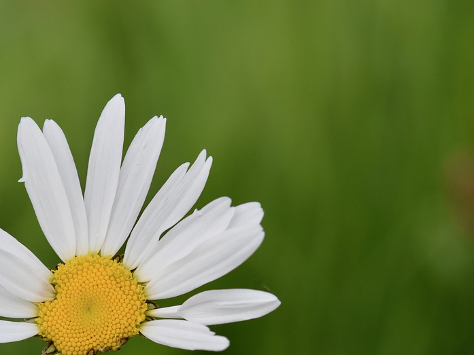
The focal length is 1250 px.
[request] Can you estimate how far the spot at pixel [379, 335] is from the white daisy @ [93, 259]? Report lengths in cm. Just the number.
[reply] 12.2
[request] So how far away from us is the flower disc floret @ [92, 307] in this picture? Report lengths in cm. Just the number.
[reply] 16.2
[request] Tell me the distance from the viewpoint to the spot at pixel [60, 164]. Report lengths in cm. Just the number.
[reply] 16.6
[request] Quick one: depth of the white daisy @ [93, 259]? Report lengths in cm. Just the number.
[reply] 16.8
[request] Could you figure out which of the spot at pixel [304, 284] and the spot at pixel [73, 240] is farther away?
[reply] spot at pixel [304, 284]
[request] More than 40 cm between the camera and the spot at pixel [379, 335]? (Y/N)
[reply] N
